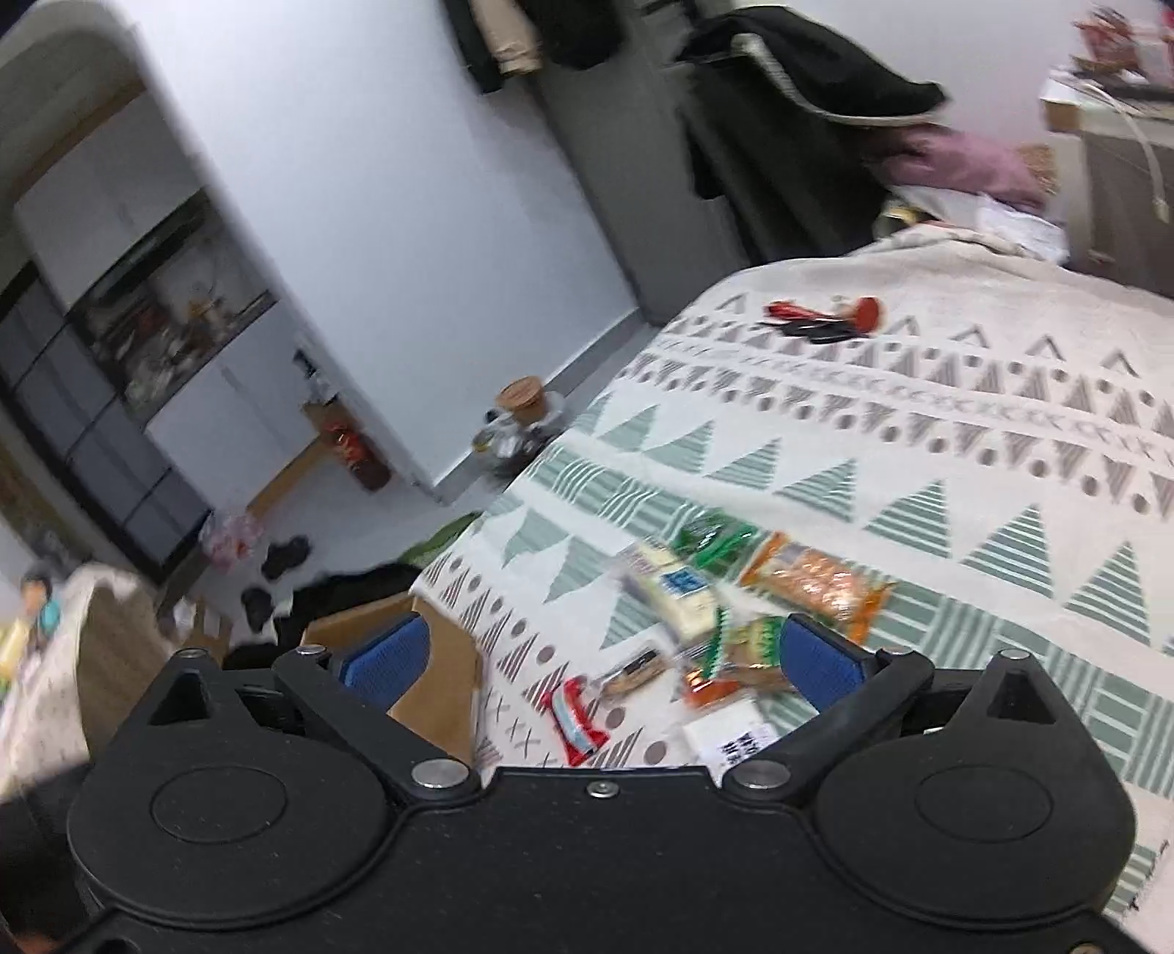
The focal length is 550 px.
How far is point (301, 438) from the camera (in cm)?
237.1
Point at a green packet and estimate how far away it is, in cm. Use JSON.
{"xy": [715, 541], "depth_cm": 41.8}
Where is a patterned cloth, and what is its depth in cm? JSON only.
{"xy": [984, 455], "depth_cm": 36.0}
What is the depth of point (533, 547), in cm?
55.1
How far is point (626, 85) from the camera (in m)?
1.160
